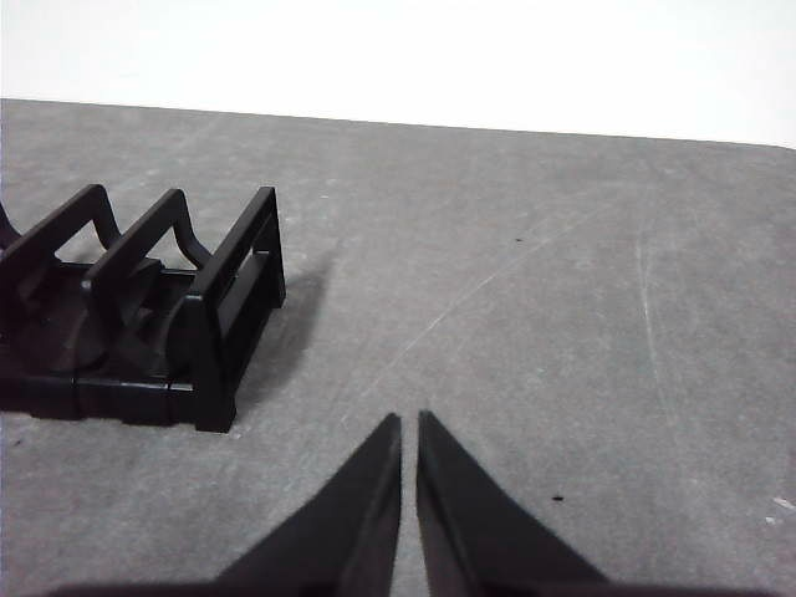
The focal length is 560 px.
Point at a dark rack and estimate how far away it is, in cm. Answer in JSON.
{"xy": [122, 336], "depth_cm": 25.9}
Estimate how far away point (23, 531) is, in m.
0.23
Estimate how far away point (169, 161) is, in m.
0.57
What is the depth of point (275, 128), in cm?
67.2
